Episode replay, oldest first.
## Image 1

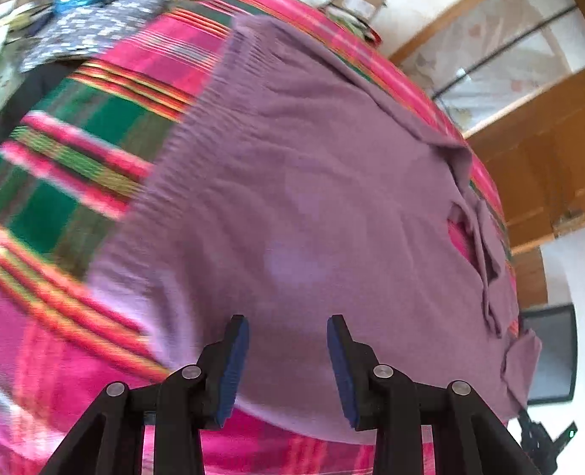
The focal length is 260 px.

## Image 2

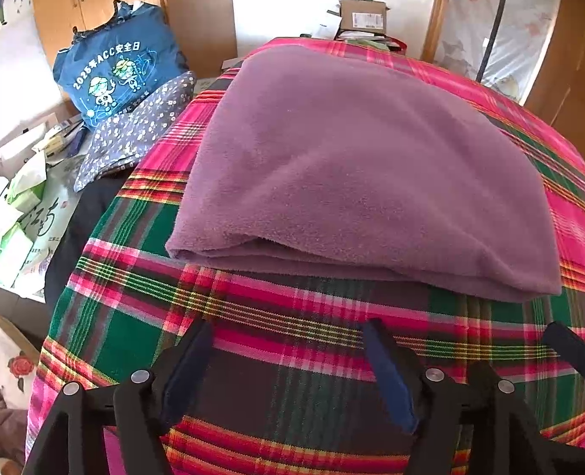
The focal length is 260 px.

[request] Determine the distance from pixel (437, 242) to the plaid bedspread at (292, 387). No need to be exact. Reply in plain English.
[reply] Measured in 3D, the distance from pixel (437, 242) to the plaid bedspread at (292, 387) is 0.09 m.
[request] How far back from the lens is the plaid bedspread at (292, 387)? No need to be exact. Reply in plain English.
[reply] The plaid bedspread at (292, 387) appears at a camera distance of 0.10 m.
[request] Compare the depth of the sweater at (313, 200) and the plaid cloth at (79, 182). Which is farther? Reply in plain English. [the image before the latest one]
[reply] Comparing the plaid cloth at (79, 182) and the sweater at (313, 200), the more distant object is the sweater.
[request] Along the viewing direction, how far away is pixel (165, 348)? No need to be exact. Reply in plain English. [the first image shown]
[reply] From the lens, pixel (165, 348) is about 0.10 m away.
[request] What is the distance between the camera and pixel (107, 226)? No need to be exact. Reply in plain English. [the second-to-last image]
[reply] In camera coordinates, pixel (107, 226) has a depth of 0.11 m.
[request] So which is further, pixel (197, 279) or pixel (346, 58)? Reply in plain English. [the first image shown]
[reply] Of pixel (197, 279) and pixel (346, 58), the more remote from the camera is pixel (346, 58).
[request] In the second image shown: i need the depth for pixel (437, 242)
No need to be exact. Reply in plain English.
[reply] Pixel (437, 242) has a depth from the camera of 0.10 m.
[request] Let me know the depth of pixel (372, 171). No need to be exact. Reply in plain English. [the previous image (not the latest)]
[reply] The distance from the camera to pixel (372, 171) is 0.22 m.
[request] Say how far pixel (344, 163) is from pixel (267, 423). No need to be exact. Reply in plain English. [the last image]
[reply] The real-world distance between pixel (344, 163) and pixel (267, 423) is approximately 0.12 m.
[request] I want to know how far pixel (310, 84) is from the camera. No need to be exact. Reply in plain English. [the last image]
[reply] Seen from the camera, pixel (310, 84) lies at a depth of 0.13 m.
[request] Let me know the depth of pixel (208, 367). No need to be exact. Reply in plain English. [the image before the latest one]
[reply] Measured from the camera, pixel (208, 367) is 0.07 m away.
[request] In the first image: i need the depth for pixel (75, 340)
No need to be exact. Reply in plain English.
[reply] From where the picture was taken, pixel (75, 340) is about 0.09 m away.
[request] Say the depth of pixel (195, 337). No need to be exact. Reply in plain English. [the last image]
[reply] The scene depth at pixel (195, 337) is 0.08 m.
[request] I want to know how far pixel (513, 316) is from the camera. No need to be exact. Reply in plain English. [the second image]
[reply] The z-distance from the camera to pixel (513, 316) is 0.12 m.
